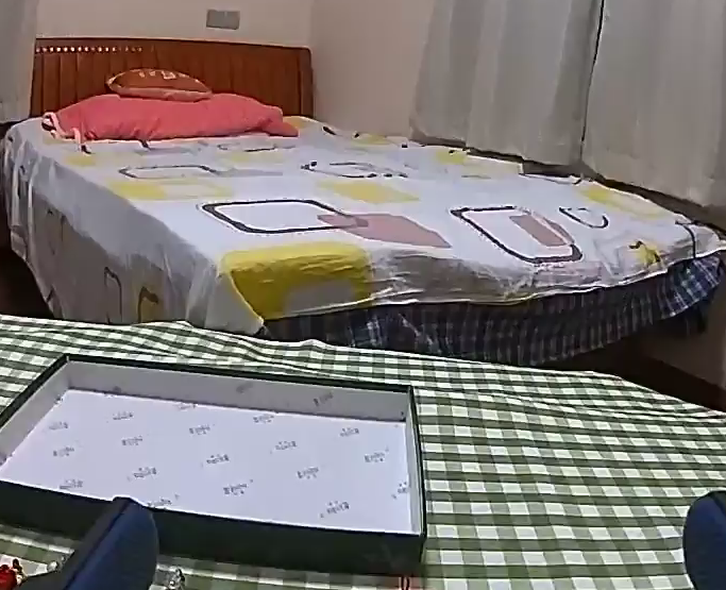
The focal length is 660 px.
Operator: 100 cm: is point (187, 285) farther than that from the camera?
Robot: nope
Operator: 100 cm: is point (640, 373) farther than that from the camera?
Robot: yep
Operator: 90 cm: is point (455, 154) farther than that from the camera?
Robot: yep
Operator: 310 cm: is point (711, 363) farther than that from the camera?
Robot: nope
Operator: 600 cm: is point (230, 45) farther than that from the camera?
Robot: nope
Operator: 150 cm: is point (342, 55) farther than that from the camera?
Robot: yep
